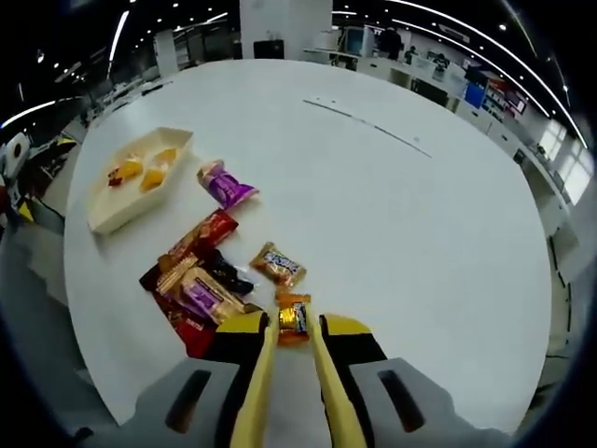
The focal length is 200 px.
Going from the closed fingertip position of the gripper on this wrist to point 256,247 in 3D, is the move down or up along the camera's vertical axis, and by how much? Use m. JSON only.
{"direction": "up", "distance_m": 0.038}

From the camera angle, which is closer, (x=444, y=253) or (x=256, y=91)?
(x=444, y=253)

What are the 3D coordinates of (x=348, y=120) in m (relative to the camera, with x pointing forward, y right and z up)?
(0.323, 0.100, 0.202)

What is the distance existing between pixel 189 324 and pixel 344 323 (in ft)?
0.361

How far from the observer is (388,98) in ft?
1.487

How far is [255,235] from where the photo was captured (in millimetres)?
179

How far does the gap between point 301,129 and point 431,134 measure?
0.303 m

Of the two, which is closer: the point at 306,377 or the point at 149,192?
the point at 306,377

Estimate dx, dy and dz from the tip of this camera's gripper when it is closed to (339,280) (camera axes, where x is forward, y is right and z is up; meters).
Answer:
(0.028, 0.025, 0.012)

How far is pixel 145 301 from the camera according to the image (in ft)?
0.445

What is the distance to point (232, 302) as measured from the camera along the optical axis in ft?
0.402

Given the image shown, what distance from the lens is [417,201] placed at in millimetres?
209

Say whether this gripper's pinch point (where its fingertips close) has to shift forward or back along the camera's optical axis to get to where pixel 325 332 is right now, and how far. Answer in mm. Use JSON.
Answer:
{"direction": "back", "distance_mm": 46}

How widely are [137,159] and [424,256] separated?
418 mm

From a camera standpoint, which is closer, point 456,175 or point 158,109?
point 456,175

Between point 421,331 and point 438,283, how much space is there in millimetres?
53

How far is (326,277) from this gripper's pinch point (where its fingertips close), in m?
0.036

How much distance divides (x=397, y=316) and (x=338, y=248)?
81 mm

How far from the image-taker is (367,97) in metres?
0.430

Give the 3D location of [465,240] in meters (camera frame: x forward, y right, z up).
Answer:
(0.177, 0.210, -0.015)

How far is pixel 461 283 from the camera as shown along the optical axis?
0.483 feet

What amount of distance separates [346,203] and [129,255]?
249 mm

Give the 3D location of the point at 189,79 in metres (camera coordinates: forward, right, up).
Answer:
(0.691, -0.545, 0.766)

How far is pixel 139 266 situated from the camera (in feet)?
0.508

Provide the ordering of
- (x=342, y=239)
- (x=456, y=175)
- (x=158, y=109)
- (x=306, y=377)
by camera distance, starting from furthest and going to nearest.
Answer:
1. (x=158, y=109)
2. (x=456, y=175)
3. (x=342, y=239)
4. (x=306, y=377)

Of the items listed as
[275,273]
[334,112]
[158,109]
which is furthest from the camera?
[158,109]

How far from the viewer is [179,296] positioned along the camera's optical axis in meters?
0.124
